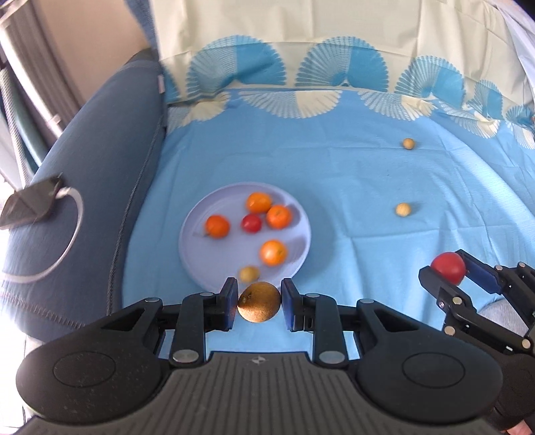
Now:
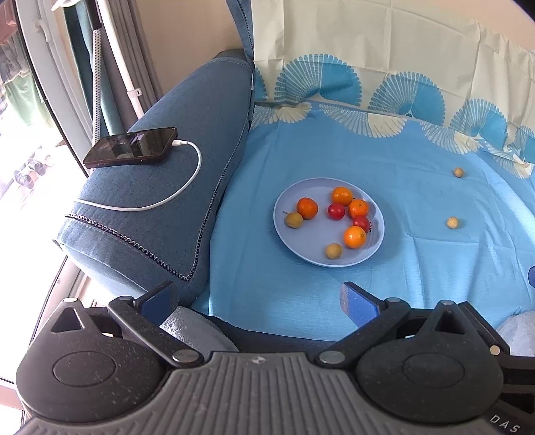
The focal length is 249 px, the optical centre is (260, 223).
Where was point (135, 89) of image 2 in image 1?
[53, 116]
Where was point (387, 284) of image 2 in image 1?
hidden
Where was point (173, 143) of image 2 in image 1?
[57, 195]
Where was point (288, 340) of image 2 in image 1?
hidden
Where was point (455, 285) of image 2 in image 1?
[409, 288]
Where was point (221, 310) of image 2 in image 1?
hidden
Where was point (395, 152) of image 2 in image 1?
[329, 132]
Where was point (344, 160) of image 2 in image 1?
[265, 154]
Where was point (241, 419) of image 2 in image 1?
on the gripper
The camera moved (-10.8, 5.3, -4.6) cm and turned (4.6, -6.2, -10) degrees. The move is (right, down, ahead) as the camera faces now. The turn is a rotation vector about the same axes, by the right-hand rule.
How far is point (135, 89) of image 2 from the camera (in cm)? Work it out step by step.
Same point in image 1: (53, 116)
Lens distortion: too large to triangulate
Depth ≈ 64.6 cm
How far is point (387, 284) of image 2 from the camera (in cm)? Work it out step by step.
Same point in image 1: hidden, so can't triangulate
Depth ≈ 34.7 cm
